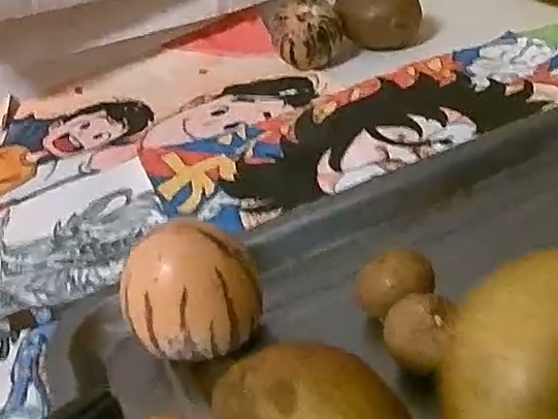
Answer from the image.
Q1. which direction does the striped fruit located at (191,288) have to move sideways to be centered in the pic?
A1. Right.

Q2. Is the striped fruit located at (191,288) too broad to fit between fingers with a 5 in opening? Answer yes or no.
A2. No.

